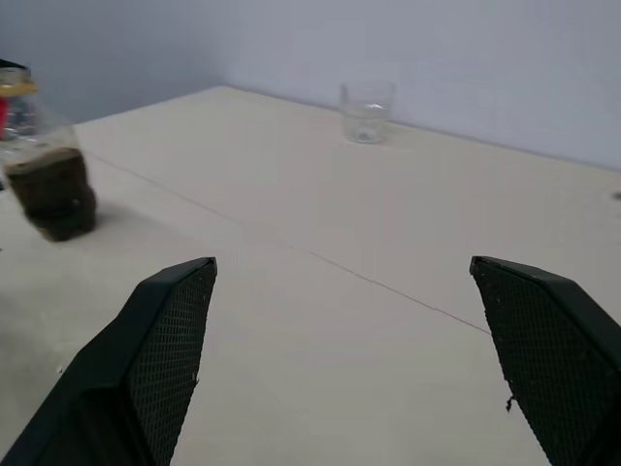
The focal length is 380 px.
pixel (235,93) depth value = 78.4cm
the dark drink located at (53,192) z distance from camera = 34.2cm
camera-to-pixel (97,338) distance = 6.3cm
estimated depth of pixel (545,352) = 7.2cm
